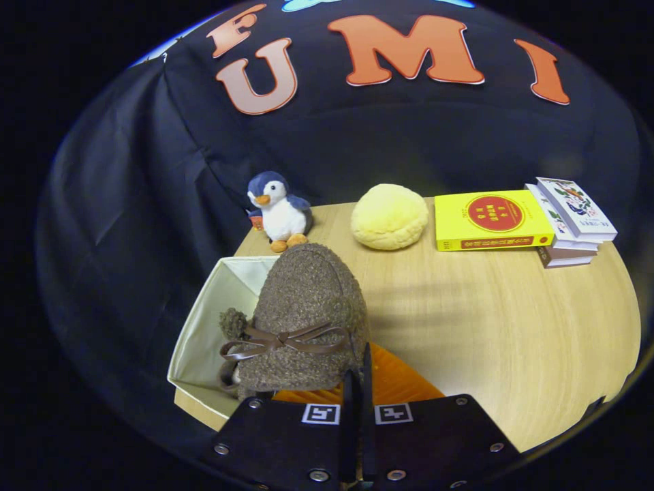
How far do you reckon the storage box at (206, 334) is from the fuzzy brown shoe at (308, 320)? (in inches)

12.2in

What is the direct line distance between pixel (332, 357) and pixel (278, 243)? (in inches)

20.4in

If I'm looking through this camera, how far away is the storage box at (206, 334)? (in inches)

12.8in

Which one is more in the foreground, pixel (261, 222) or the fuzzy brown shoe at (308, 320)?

the fuzzy brown shoe at (308, 320)

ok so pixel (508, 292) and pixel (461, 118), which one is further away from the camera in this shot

pixel (461, 118)

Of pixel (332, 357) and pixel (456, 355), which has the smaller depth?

pixel (332, 357)

